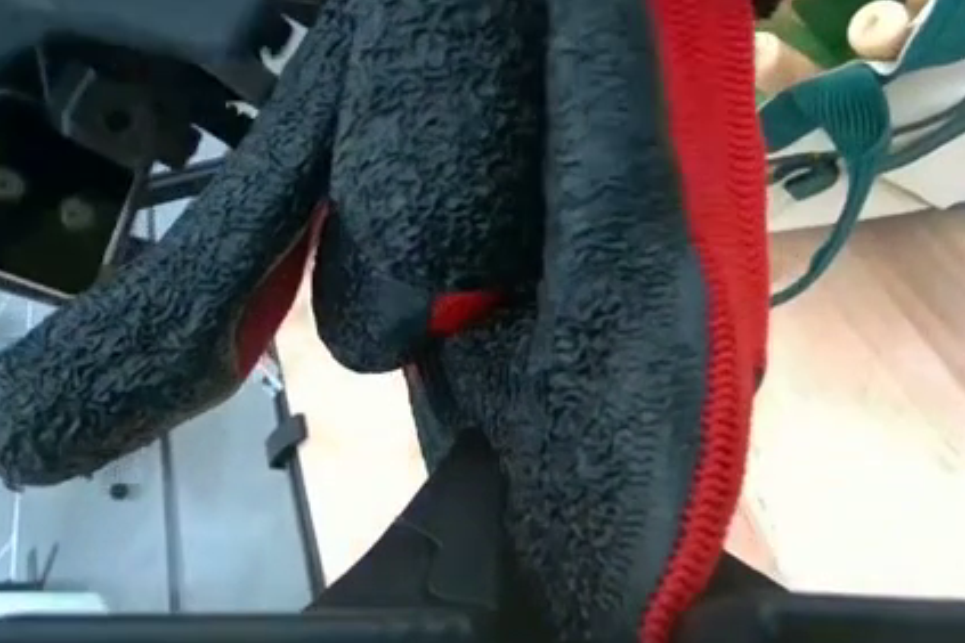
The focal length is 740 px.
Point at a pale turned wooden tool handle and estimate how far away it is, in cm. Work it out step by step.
Pixel: (879, 33)
Edges: (878, 1), (878, 60)
Apparent size = 60 - 1 = 59 px
Actual size ≈ 1.8 cm
Distance = focal length × actual size / apparent size = 740 × 1.8 / 59 = 22.6 cm
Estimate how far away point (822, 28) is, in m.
0.34
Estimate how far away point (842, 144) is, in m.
0.25
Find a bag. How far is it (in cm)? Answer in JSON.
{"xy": [963, 124], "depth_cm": 24.6}
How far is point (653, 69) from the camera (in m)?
0.07
